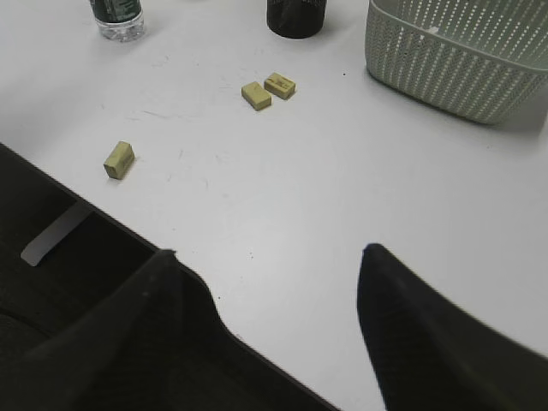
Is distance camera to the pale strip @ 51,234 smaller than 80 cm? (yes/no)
No

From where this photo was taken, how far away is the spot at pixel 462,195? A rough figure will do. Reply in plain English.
Roughly 41 cm from the viewpoint.

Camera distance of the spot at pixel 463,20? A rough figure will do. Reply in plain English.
I'd estimate 53 cm.

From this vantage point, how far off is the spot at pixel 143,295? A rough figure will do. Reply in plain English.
About 9 cm.

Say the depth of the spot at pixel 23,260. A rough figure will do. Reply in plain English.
Depth: 118 cm.

